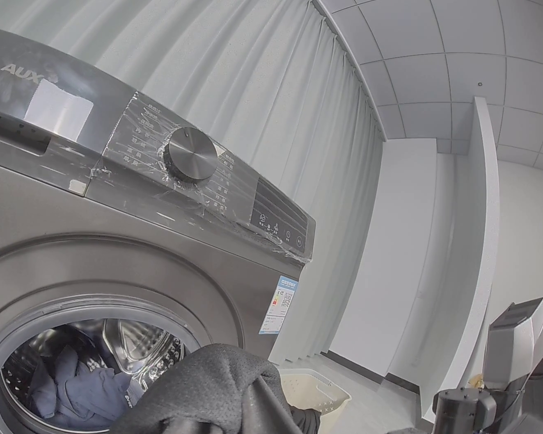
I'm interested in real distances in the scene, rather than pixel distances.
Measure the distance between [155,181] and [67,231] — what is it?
9.5 cm

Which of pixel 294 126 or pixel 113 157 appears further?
pixel 294 126

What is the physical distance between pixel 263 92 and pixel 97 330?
1248 mm

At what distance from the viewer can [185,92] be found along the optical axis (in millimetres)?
741

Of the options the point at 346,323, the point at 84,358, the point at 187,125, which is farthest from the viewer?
the point at 346,323

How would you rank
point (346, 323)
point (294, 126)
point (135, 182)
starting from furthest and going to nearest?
point (346, 323) → point (294, 126) → point (135, 182)

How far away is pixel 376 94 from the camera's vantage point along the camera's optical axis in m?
2.37

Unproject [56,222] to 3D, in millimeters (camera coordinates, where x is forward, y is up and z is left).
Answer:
(125, 3, 180)

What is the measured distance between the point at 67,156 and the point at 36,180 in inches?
1.35

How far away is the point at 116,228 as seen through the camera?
166 mm

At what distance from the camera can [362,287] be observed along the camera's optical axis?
232.7 centimetres

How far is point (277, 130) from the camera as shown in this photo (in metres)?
1.17

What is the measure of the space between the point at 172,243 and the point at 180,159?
0.09 meters

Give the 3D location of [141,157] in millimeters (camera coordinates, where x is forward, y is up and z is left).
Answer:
(176, 60, 118)

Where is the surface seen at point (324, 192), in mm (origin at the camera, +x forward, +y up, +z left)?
(1591, 187, -388)

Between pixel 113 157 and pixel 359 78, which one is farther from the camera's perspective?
pixel 359 78

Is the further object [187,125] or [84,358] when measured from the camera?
[84,358]

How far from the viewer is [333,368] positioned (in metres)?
1.85

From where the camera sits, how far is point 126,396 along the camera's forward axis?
0.980ft

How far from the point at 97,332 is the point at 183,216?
1.406ft

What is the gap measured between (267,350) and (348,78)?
2.44 m

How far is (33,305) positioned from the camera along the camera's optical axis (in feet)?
0.35

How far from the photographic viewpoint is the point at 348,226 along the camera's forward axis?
2037mm
